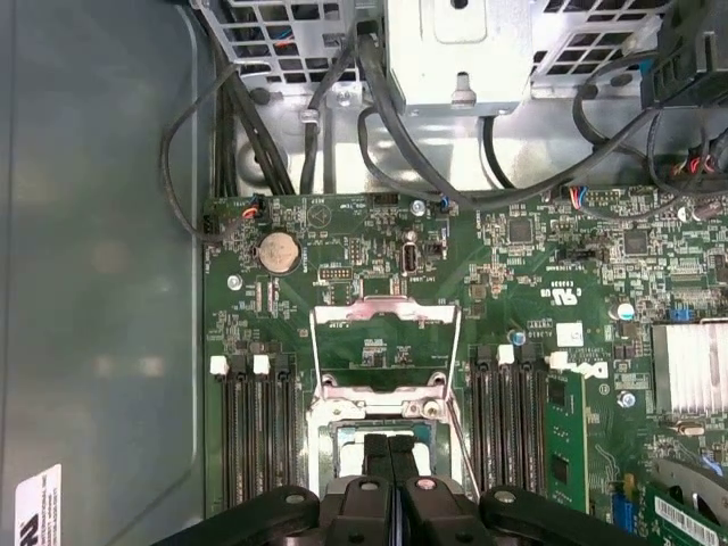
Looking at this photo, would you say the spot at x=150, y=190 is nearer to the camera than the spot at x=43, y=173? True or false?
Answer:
false
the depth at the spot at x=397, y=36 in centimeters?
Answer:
15.2 centimeters
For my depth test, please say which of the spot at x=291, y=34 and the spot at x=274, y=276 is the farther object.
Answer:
the spot at x=274, y=276
